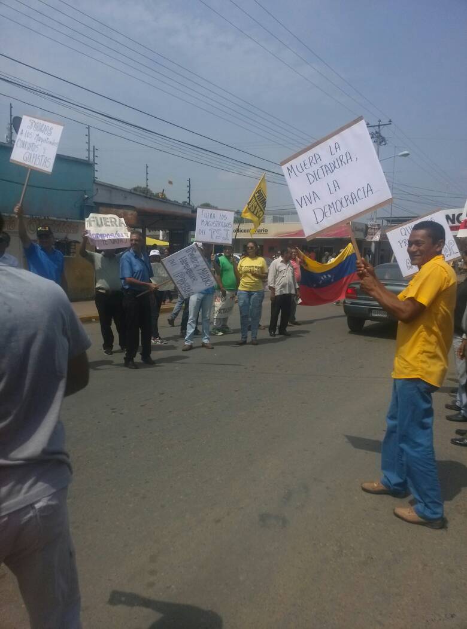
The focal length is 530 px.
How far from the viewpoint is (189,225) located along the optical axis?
21.2 meters

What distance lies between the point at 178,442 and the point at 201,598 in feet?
6.85

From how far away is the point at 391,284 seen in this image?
34.4 ft

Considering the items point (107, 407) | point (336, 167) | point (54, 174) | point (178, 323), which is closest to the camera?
point (336, 167)

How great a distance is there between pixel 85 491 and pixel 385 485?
214 cm

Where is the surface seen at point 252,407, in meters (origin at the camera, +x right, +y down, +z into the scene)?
(0.21, 1.02, 5.73)

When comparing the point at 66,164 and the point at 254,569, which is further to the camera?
the point at 66,164

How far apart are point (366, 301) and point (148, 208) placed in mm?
10930

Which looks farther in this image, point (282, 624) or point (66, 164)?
point (66, 164)

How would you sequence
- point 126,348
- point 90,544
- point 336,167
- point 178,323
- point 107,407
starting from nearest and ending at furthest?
point 90,544, point 336,167, point 107,407, point 126,348, point 178,323

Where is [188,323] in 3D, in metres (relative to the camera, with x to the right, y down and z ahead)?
(-0.75, 0.15, 8.80)

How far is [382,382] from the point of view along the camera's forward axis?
7.00m

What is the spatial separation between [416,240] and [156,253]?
895 centimetres

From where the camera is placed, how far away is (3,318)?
1573 mm

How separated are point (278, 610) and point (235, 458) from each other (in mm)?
1815

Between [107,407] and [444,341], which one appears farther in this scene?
[107,407]

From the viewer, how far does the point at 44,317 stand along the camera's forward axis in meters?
1.64

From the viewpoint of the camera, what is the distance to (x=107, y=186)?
18703 millimetres

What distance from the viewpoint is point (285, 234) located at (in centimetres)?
3812

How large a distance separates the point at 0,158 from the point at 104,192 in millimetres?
4374

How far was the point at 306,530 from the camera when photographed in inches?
129

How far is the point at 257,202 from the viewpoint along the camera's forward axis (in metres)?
12.0

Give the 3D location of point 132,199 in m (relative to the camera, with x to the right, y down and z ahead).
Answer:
(-3.96, -4.52, 20.59)
